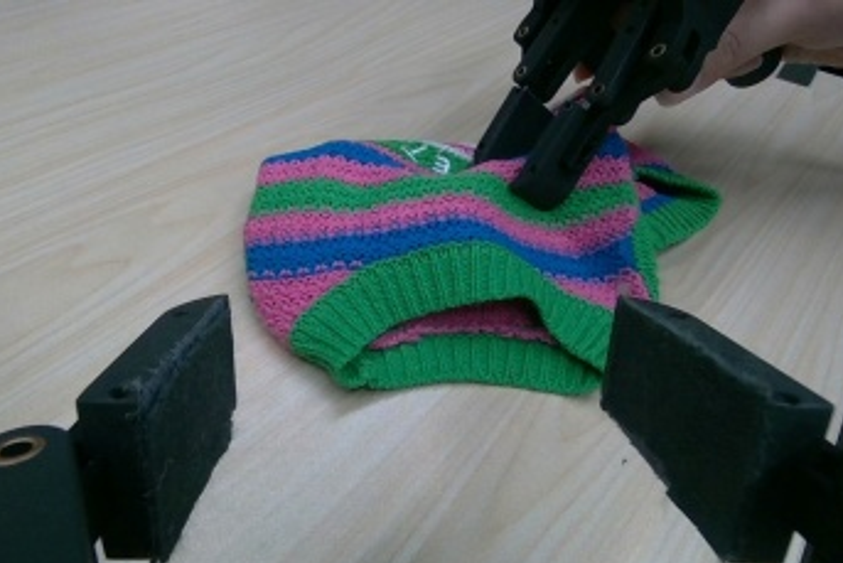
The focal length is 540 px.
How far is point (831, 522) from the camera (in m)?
0.06
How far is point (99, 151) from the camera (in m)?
0.27
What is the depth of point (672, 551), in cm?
15.0
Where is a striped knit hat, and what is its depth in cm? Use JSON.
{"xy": [428, 283], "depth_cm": 18.5}
